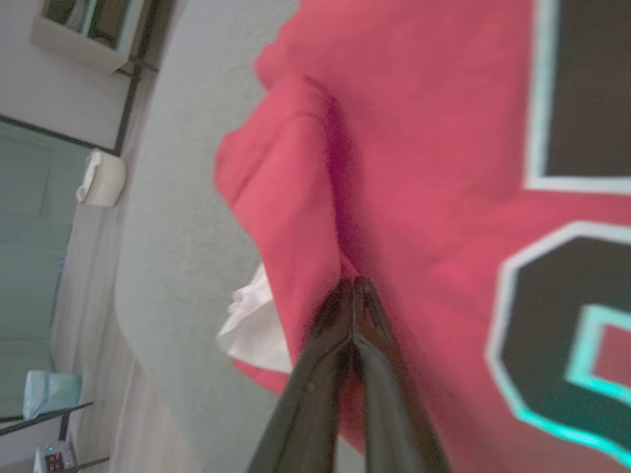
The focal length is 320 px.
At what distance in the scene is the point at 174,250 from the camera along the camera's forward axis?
1.064 feet

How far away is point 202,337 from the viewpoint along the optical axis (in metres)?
0.260

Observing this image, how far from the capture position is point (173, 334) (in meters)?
0.311

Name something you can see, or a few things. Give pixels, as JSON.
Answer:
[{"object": "garment", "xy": [452, 164]}]

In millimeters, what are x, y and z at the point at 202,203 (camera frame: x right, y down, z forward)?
(-95, -27, 288)

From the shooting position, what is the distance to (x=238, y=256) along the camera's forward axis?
226 millimetres

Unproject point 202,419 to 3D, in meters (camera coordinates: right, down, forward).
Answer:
(-0.091, 0.146, 0.257)

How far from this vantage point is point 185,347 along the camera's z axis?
28.8cm

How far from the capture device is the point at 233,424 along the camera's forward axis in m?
0.215

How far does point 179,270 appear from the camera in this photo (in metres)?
0.312

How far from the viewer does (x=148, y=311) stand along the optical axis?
37.4 centimetres
